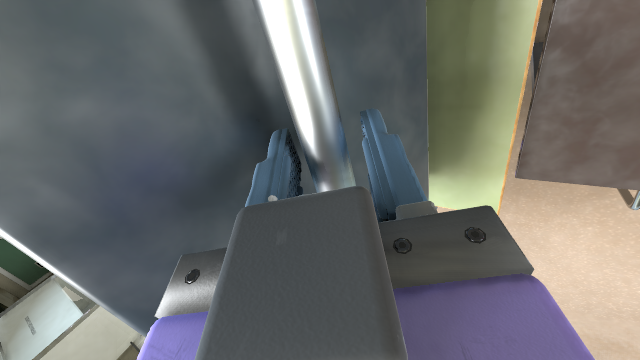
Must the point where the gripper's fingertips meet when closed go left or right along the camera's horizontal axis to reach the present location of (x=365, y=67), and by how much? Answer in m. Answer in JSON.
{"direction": "right", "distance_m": 0.029}

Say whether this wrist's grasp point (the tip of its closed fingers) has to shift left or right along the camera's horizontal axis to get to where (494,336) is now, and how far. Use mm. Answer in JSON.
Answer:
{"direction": "right", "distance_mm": 27}

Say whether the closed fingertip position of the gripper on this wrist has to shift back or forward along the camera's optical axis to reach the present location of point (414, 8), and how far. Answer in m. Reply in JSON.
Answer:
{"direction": "forward", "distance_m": 0.044}

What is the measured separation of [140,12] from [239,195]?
0.109 meters

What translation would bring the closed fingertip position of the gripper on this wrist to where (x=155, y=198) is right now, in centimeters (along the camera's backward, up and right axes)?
(0.7, -3.5, -10.0)

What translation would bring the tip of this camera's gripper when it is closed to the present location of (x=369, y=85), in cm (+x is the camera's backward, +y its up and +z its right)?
(-4.8, 5.0, 3.4)

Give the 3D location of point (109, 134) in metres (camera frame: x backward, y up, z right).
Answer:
(-0.127, 0.022, -0.104)

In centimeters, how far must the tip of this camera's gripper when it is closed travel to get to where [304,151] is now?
2.7

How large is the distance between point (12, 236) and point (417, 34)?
28.3 cm

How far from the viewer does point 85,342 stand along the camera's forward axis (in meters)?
2.795

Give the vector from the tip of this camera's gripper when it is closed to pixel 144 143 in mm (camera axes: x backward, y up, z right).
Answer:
(20, -5, -98)

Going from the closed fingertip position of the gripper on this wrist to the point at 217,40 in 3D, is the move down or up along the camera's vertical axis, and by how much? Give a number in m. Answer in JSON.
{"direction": "up", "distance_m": 0.049}

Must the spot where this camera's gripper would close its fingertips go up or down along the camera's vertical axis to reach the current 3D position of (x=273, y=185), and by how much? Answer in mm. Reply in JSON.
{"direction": "down", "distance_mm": 27}

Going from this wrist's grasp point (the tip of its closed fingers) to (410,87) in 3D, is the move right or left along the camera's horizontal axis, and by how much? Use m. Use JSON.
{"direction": "right", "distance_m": 0.076}

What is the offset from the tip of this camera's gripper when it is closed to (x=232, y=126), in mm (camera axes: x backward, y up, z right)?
(-2, 8, -59)

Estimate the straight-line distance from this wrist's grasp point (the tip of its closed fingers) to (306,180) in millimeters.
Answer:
57

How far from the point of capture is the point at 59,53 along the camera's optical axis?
0.108 meters

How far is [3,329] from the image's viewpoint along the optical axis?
294.1 cm

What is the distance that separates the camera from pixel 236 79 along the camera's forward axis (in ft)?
0.490

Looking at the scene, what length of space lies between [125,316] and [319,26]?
205 mm
